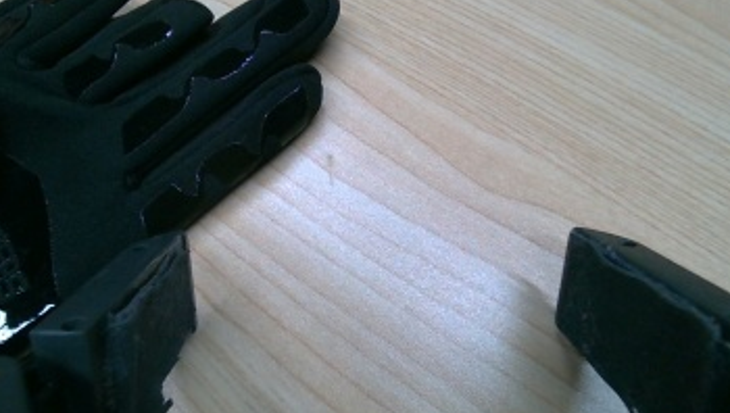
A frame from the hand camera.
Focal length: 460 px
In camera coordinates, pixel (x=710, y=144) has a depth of 5 in.
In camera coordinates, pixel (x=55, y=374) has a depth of 2 in.
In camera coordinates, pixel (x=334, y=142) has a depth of 5 in.
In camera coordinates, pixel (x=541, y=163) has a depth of 5 in.
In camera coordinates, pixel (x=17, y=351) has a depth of 3 in.
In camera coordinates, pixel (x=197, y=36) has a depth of 5 in.
